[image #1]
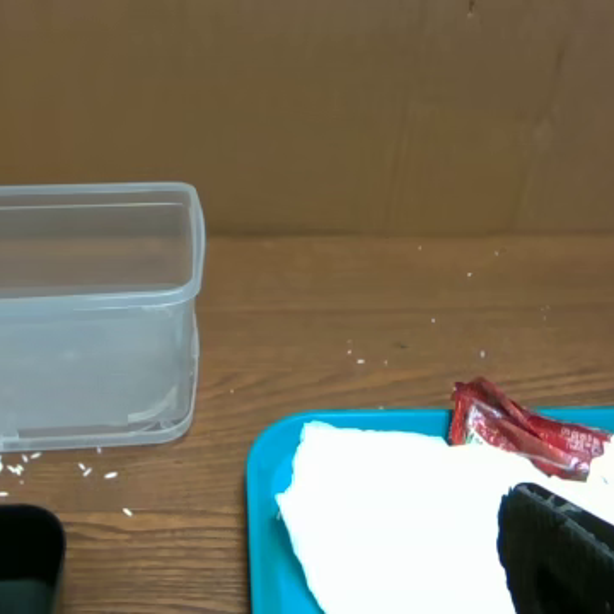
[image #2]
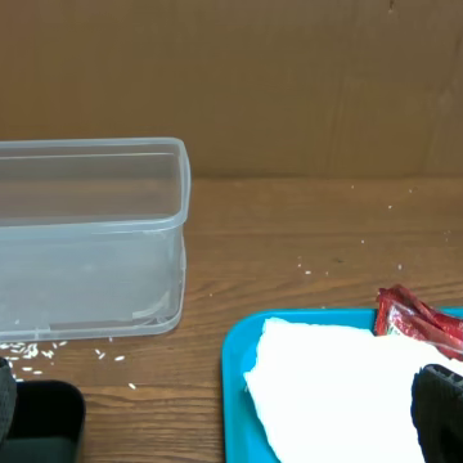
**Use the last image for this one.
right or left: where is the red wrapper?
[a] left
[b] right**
[b] right

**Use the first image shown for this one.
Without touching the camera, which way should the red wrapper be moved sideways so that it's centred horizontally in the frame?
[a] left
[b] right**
[a] left

